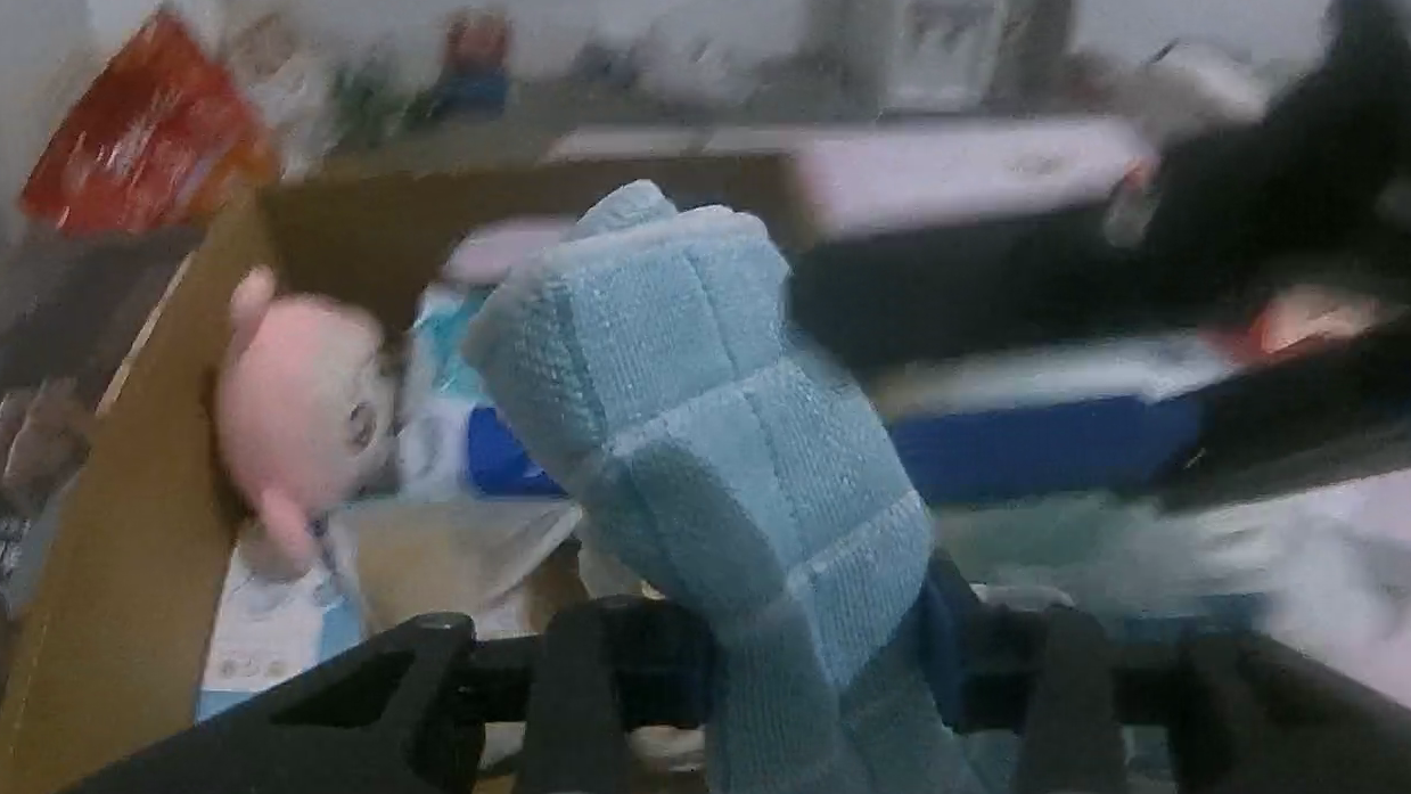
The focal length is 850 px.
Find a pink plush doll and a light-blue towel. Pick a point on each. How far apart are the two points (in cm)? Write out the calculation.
Pink plush doll: pixel (304, 400), depth: about 28.1 cm
Light-blue towel: pixel (722, 457), depth: about 10.1 cm
Offset in the image plane: about 18.6 cm
Depth offset = 28.1 - 10.1 = 18.0 cm
Straight-line distance = sqrt(offset in the image plane^2 + depth offset^2) = sqrt(18.6^2 + 18.0^2) = 25.9 cm
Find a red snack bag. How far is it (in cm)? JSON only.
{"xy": [160, 138], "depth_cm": 97.4}
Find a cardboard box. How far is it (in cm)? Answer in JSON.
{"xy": [121, 616], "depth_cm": 18.9}
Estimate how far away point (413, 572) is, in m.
0.266
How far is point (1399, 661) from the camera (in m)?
0.327
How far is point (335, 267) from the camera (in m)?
0.377
